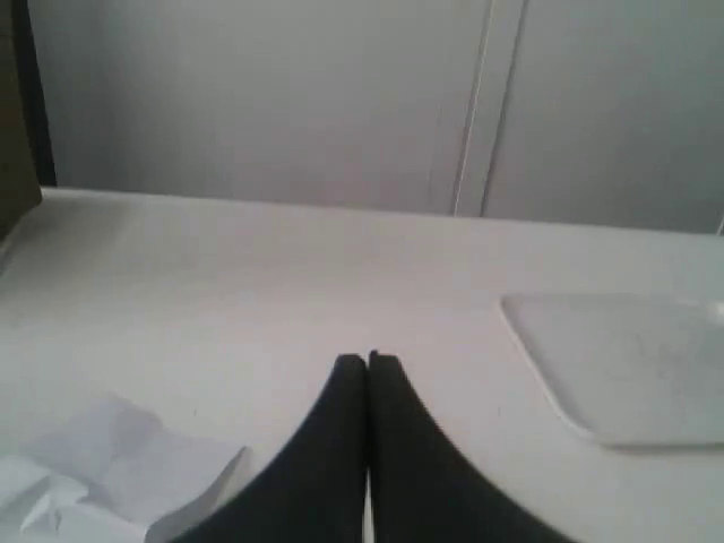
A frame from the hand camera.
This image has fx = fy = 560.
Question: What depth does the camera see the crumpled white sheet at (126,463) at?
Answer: From the lens, the crumpled white sheet at (126,463) is about 13.1 in away.

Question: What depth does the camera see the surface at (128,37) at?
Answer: From the lens, the surface at (128,37) is about 40.2 in away.

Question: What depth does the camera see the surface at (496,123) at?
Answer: From the lens, the surface at (496,123) is about 44.4 in away.

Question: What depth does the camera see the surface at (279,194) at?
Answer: From the lens, the surface at (279,194) is about 46.2 in away.

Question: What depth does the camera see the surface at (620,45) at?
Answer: From the lens, the surface at (620,45) is about 41.9 in away.

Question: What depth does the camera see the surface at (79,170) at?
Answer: From the lens, the surface at (79,170) is about 44.5 in away.

